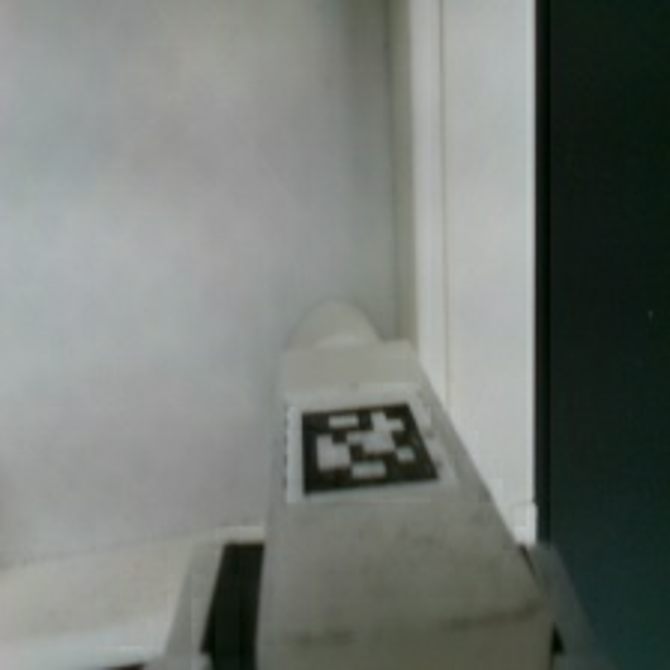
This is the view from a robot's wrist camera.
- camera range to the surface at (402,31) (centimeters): 11.2
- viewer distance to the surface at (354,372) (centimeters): 9.7
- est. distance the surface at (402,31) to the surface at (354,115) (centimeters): 2.1
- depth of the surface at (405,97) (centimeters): 11.2
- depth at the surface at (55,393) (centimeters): 13.3
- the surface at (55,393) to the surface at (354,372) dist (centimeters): 9.0
